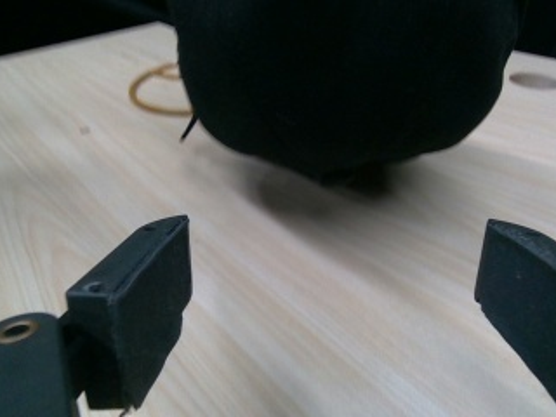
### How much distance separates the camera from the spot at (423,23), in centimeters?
Estimated at 14.0 centimeters.

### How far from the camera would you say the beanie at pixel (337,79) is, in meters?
Around 0.151 meters.

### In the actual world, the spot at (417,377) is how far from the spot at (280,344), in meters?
~0.059 meters

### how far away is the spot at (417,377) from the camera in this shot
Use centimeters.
Approximately 15.0 centimeters.

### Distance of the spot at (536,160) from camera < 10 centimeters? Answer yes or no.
No

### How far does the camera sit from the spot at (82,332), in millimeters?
I'd say 63 millimeters.

